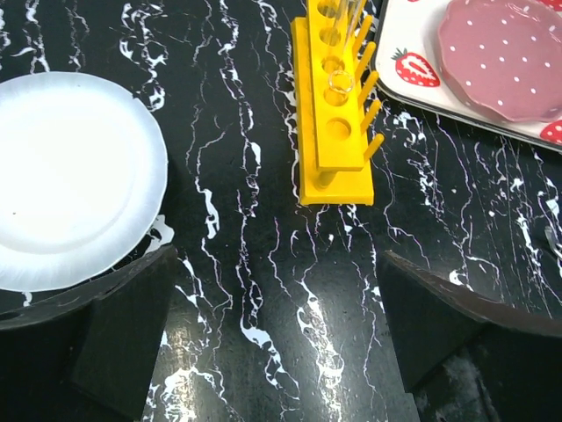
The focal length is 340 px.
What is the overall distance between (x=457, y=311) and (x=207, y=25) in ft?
1.423

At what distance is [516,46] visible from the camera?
43.5 centimetres

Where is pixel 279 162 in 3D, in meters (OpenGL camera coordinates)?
(-0.003, 0.056, -0.373)

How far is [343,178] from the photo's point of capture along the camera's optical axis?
0.356m

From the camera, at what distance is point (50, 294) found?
0.311 meters

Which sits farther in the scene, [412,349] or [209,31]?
[209,31]

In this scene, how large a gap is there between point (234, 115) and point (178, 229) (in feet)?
0.463

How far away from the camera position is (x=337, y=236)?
1.173 feet

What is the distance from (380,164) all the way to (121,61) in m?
0.316

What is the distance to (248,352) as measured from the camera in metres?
0.318

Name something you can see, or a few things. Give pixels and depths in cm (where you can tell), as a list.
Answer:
- glass tube (344, 61)
- white plate (71, 176): 33.2 cm
- yellow rack (334, 115): 29.0 cm

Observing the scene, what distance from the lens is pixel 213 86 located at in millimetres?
390

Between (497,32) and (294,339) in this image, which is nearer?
(294,339)

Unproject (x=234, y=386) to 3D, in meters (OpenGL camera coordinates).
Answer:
(-0.043, -0.156, -0.309)

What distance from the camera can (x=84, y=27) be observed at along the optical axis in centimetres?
39.3

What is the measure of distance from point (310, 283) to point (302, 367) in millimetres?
78

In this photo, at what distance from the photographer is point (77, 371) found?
7.6cm
